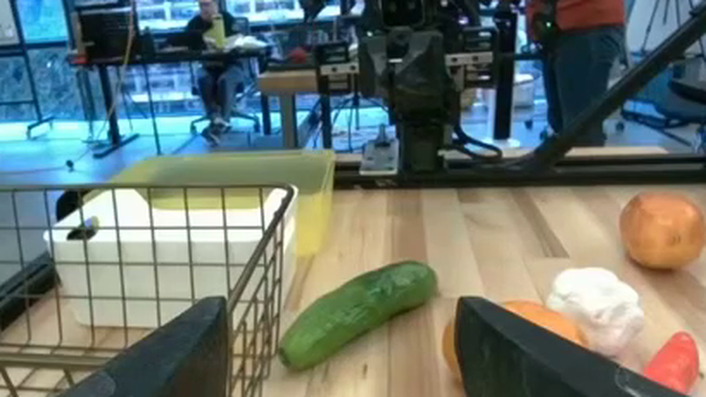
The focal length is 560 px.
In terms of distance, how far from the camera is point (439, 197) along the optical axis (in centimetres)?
71.8

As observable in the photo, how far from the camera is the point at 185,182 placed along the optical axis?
0.734m

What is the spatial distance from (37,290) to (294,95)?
1.661 m

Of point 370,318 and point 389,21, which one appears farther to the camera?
point 389,21

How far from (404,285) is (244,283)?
213 millimetres

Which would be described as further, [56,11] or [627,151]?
[56,11]

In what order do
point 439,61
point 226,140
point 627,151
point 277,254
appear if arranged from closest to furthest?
point 277,254 < point 439,61 < point 627,151 < point 226,140

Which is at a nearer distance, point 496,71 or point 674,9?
point 496,71

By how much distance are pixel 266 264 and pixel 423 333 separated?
0.152m

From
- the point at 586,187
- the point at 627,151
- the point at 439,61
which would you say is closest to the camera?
the point at 439,61

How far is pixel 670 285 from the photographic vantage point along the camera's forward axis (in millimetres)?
487

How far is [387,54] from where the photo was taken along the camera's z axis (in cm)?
57.0

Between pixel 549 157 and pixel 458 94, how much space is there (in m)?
0.212

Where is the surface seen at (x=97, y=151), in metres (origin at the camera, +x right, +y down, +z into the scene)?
(-1.770, -0.331, 3.714)

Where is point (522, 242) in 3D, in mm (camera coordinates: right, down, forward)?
(167, 45, 579)

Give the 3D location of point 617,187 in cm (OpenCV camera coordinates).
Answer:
(32.2, -1.2, 72.8)

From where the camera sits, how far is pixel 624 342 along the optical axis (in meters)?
0.391

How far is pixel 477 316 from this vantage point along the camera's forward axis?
9.8 cm

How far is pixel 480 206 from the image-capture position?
679 millimetres

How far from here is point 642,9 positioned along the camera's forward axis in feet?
13.035

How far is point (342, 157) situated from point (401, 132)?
0.113 metres

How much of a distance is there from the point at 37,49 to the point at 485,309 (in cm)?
464.6

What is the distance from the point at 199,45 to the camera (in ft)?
11.778
